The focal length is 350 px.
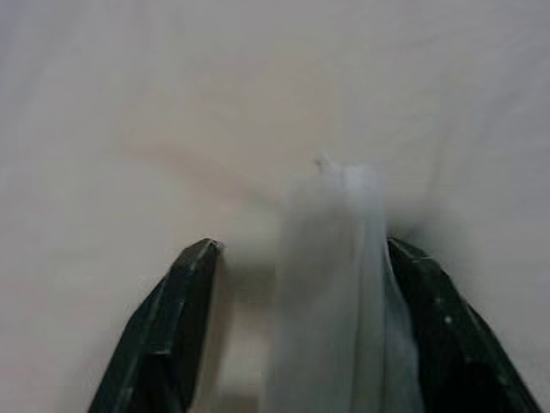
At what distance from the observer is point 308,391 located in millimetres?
85

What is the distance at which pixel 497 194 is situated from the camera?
3.81 inches

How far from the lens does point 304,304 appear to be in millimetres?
93

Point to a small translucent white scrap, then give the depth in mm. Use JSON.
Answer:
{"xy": [336, 284], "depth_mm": 91}

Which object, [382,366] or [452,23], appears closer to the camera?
[382,366]

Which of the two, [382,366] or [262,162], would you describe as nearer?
[382,366]

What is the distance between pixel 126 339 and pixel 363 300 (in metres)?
0.06

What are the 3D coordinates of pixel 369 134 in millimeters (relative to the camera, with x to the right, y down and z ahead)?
(30, -22, 113)

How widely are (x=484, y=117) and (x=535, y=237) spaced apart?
38 mm

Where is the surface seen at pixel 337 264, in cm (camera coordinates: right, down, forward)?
(1.6, 1.6, 9.3)

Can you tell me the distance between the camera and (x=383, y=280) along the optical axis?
0.293ft

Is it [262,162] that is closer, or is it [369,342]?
[369,342]

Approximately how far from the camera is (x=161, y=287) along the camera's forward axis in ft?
0.27

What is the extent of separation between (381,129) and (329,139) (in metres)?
0.02

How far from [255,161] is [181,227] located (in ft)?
0.12

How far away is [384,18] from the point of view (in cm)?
13.1

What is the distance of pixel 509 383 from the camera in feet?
0.20

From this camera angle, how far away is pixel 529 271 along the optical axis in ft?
0.30
